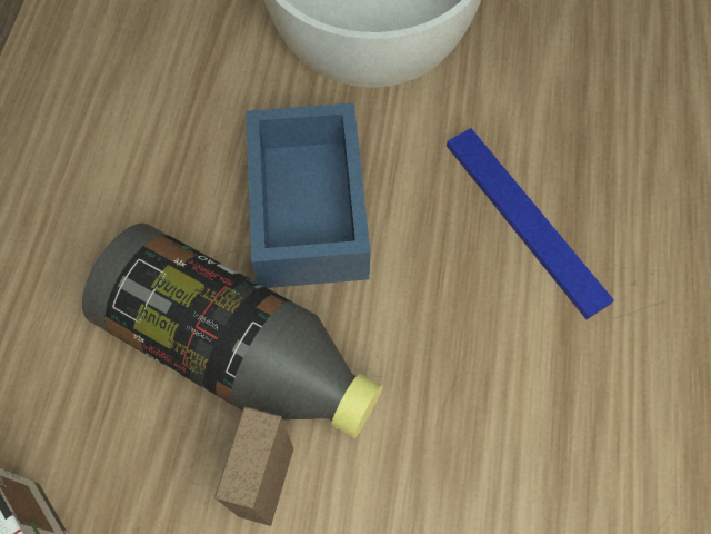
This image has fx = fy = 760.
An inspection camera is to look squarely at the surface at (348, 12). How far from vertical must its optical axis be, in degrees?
0

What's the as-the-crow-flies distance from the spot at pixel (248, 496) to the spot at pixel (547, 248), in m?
0.23

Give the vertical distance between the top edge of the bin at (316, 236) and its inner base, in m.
0.03

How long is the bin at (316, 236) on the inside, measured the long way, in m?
0.08

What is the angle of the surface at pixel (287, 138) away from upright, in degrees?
0

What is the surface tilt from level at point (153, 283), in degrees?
5

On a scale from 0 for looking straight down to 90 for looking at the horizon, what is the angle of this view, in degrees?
24

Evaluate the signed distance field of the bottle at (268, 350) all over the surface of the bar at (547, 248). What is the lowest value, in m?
0.13

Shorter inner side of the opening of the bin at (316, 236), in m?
0.05

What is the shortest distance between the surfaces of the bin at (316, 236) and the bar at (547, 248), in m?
0.06

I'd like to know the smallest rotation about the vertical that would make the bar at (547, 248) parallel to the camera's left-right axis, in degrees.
58

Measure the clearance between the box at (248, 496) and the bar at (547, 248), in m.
0.18

